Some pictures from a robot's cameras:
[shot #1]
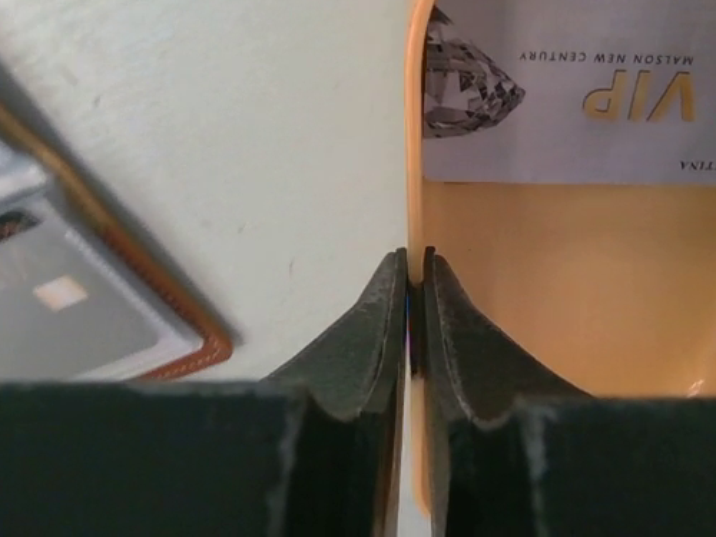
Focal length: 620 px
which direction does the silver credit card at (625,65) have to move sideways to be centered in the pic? left
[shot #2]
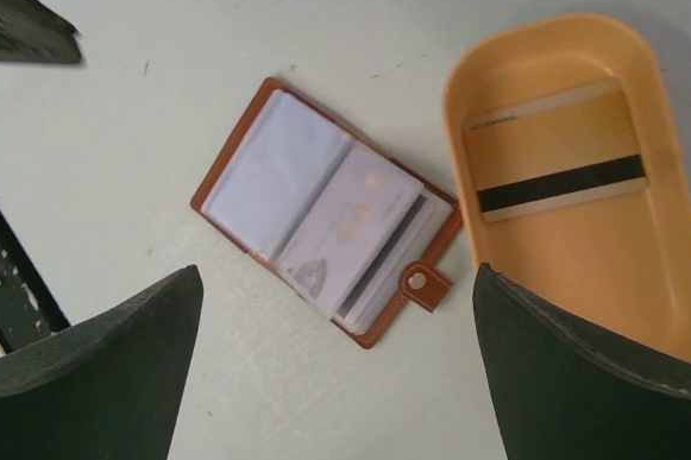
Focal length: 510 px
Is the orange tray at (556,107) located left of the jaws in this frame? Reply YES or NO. NO
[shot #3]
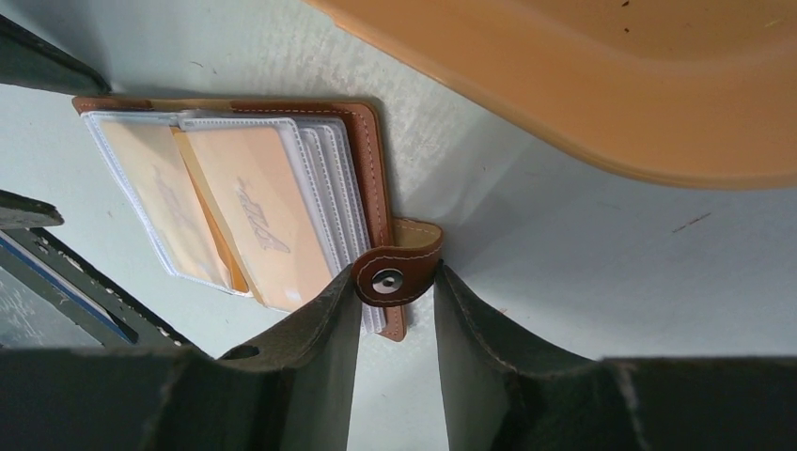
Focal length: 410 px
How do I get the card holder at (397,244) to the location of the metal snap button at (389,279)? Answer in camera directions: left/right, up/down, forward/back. left 0.3 centimeters / down 1.1 centimeters / back 0.9 centimeters
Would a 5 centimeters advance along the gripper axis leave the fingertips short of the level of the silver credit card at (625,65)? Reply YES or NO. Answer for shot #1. NO
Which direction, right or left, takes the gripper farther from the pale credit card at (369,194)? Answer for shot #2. left
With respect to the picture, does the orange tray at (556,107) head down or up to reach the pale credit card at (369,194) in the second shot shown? down
